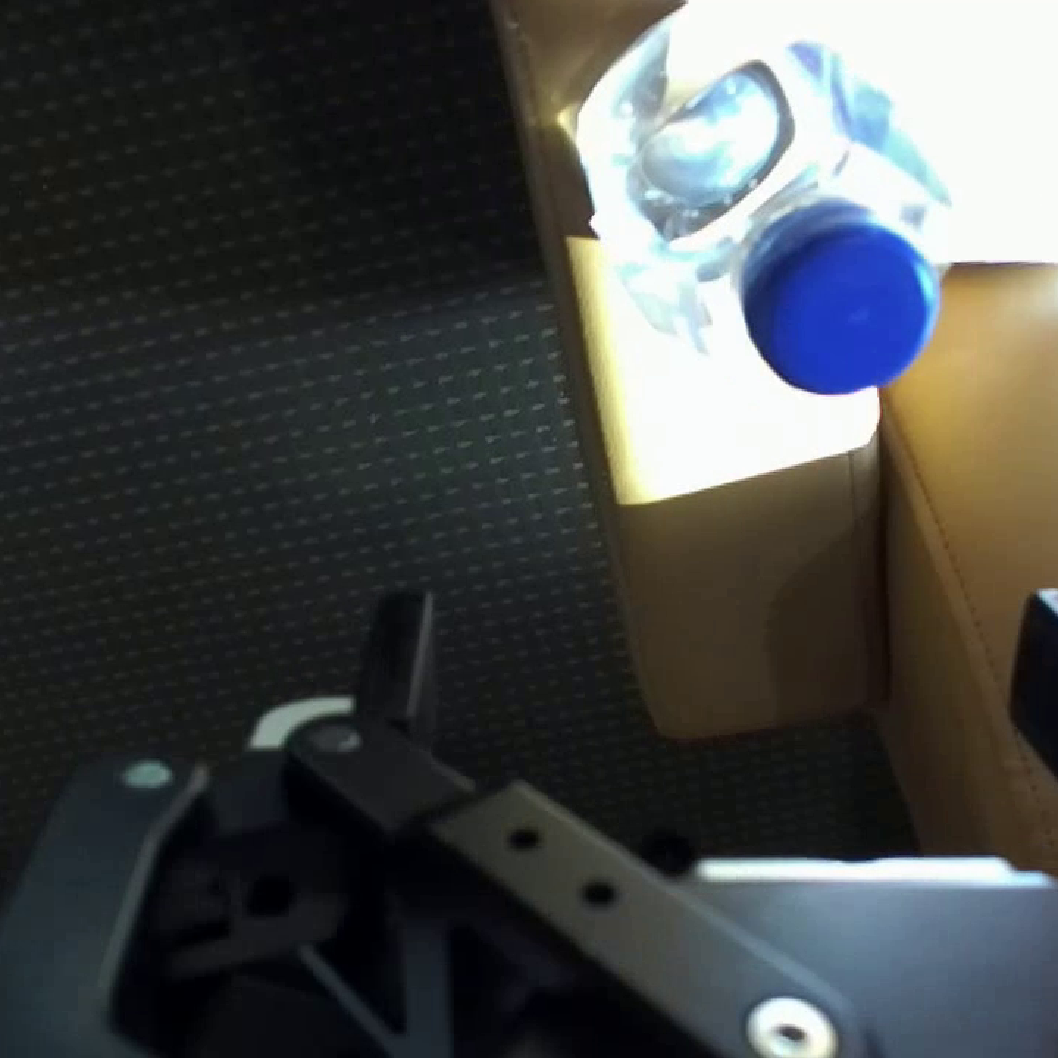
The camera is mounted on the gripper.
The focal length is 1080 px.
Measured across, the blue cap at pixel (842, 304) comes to 2.8 centimeters.
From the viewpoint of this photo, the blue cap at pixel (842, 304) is 17.1 centimeters away.
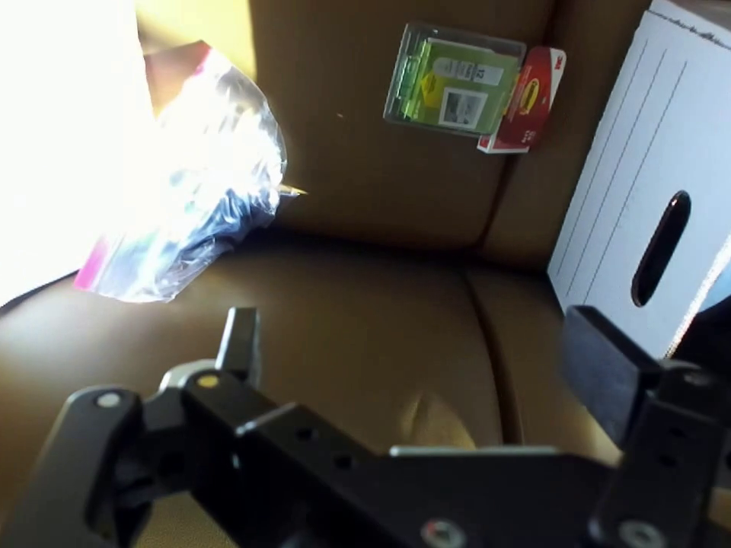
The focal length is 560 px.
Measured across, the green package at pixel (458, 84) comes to 12.4 centimeters.
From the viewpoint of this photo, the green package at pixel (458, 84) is 55.4 centimeters away.
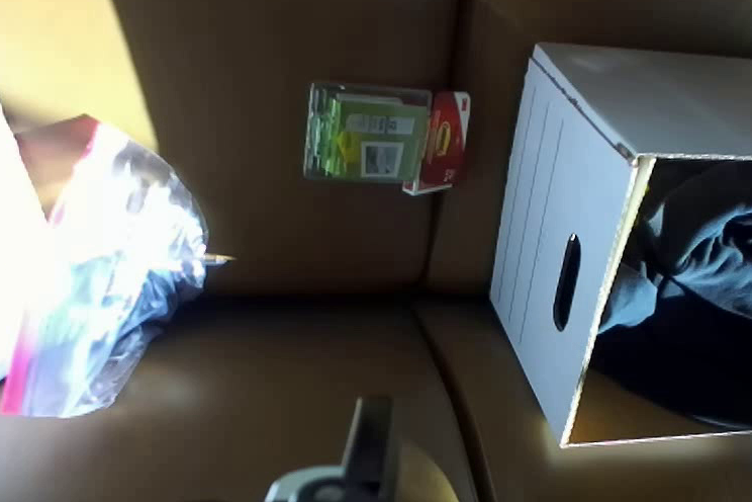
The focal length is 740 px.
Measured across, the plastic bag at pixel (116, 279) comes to 12.9 centimeters.
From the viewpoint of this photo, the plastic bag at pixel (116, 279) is 68.8 centimeters away.
